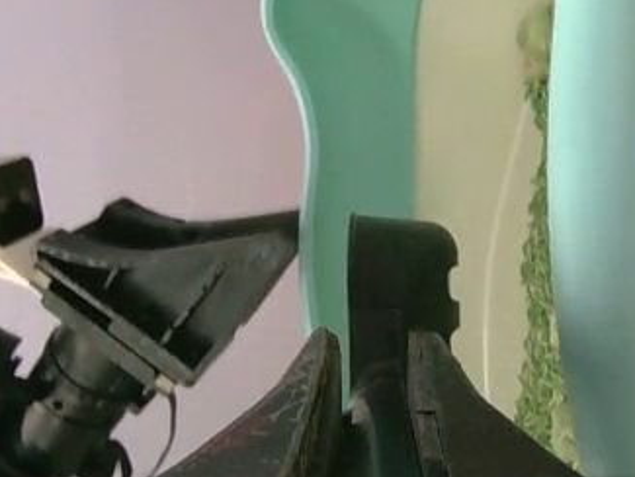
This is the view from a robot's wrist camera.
Question: Does the camera see the spot at 487,208 from a shorter distance than the spot at 430,454?
A. No
B. Yes
Answer: A. No

Question: What is the distance between the camera and the spot at 616,186?
A. 0.123 m
B. 0.065 m
Answer: A. 0.123 m

Question: i need the depth for the spot at 350,92
A. 0.665 m
B. 0.401 m
C. 0.145 m
D. 0.241 m
Answer: B. 0.401 m

Question: What's the distance from my viewpoint to the spot at 616,225?
A. 0.123 m
B. 0.087 m
Answer: A. 0.123 m

Question: The spot at 542,395 is how far from the camera?
A. 0.209 m
B. 0.406 m
C. 0.788 m
Answer: B. 0.406 m

Question: Depth estimate for the spot at 286,51, please.
A. 0.133 m
B. 0.378 m
C. 0.224 m
D. 0.079 m
Answer: B. 0.378 m

Question: I want to know how far the spot at 616,225 is from the spot at 487,208.
A. 0.313 m
B. 0.165 m
C. 0.046 m
D. 0.087 m
Answer: A. 0.313 m

